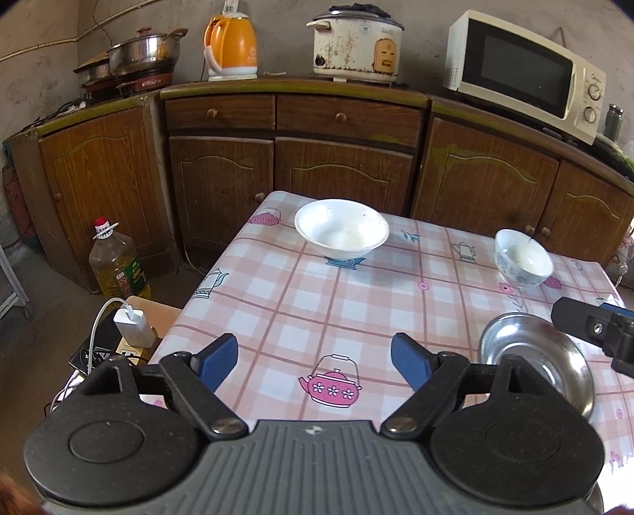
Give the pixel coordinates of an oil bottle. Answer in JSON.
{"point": [119, 265]}

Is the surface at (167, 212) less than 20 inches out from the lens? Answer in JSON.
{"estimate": false}

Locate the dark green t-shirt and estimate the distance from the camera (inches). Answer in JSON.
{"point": null, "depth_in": null}

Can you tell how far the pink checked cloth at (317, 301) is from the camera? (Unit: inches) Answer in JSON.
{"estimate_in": 16.0}

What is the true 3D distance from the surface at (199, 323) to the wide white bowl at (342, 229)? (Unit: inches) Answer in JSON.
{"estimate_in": 11.6}

